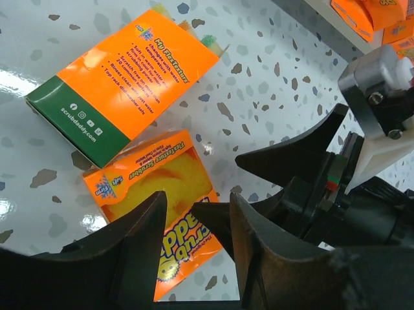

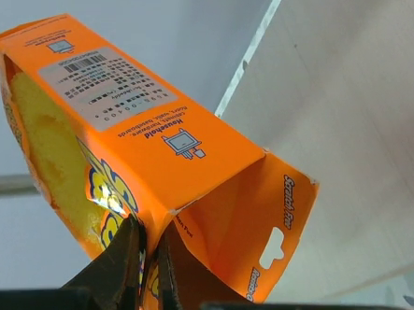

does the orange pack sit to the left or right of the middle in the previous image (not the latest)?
left
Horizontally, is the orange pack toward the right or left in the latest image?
left
